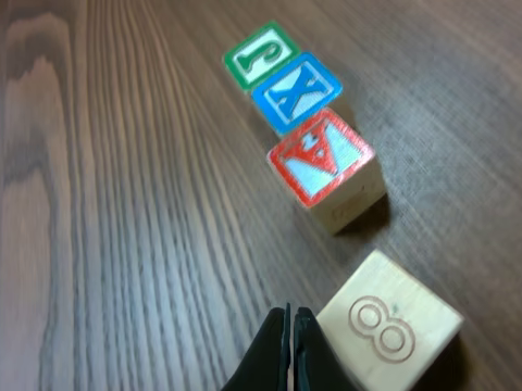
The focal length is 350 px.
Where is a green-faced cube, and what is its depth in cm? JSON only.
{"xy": [269, 49], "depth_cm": 15.3}
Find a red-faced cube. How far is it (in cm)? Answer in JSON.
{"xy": [322, 159], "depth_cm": 12.1}
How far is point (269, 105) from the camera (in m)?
0.140
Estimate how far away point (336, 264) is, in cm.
13.6
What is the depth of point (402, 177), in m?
0.140
